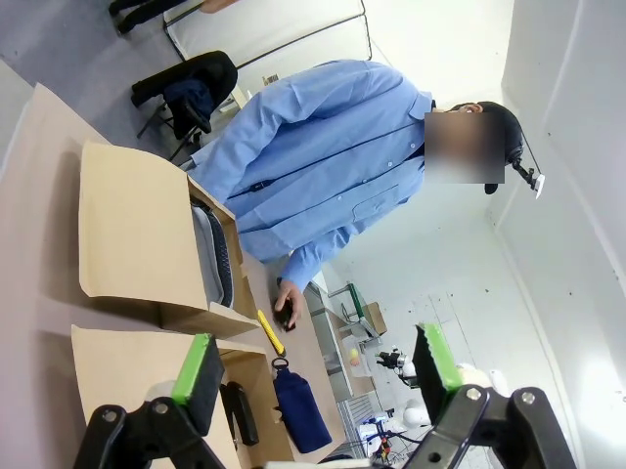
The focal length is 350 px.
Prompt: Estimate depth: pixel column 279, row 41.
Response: 2.70 metres

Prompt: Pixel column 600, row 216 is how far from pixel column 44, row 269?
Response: 3.06 metres

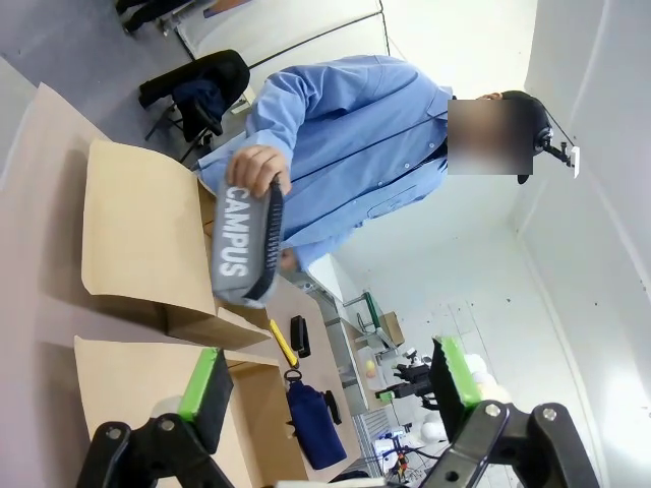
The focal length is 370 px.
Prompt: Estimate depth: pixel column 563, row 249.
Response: 3.10 metres

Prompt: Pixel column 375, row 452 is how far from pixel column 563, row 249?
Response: 2.64 metres

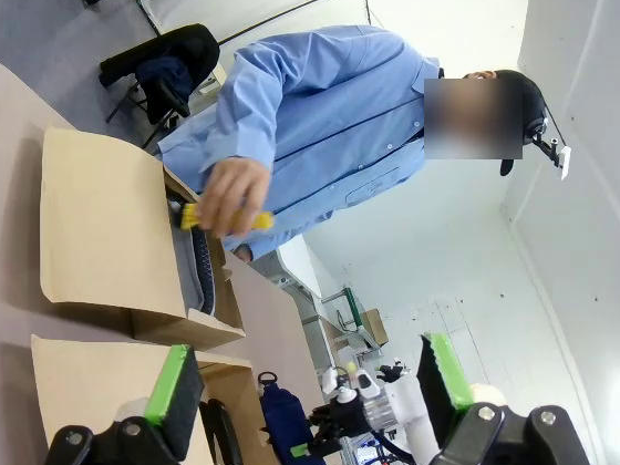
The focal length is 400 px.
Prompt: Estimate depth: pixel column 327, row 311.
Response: 2.46 metres

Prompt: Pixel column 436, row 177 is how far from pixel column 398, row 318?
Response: 1.42 metres

